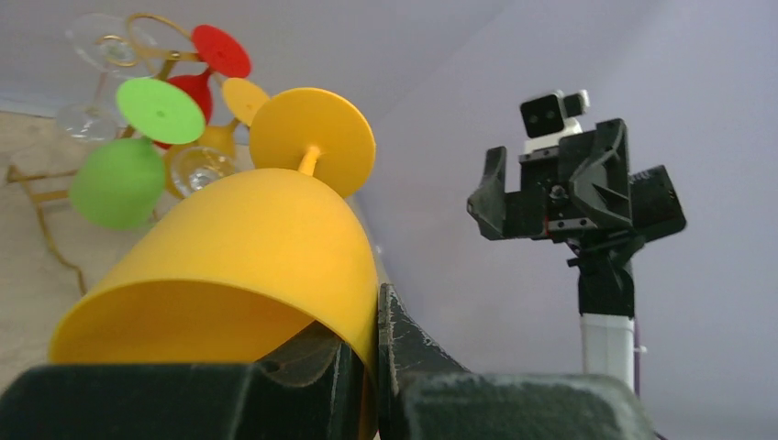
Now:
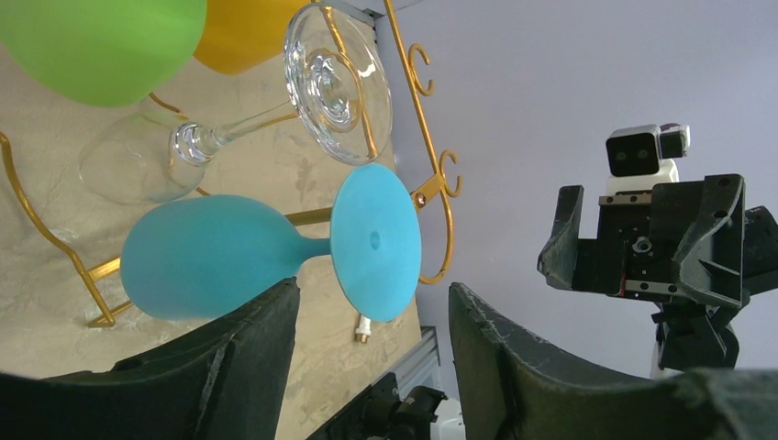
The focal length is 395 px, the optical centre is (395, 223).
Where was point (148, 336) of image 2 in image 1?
hidden
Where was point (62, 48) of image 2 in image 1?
[97, 200]
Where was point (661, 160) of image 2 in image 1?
moved
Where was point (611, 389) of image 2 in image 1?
on the gripper
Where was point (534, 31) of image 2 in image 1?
[446, 124]
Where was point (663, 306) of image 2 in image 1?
moved
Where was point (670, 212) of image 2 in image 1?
moved
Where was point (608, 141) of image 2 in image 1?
moved
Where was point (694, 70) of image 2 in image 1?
hidden
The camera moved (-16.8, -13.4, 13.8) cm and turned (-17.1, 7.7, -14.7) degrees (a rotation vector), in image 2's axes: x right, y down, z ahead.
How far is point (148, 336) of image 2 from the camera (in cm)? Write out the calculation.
In image 1: hidden, so can't triangulate
Depth by eye ≈ 40.9 cm
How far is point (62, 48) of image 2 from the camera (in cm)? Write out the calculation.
In image 1: (97, 200)
Lens distortion: small
Without the rotation = (97, 200) rotated by (17.1, -7.7, 14.7) degrees = (2, -39)
Parallax in y = -39 − 48 = -87 px
Pixels from centre = -39 − 223 = -262 px
Depth = (focal length × move down − pixels from centre × move ahead) ÷ parallax = (395 × (-13.4) − (-262) × 13.8) ÷ (-87) = (-5293 − (-3615.6)) ÷ (-87) = -1677.4 ÷ (-87) = 19.3 cm
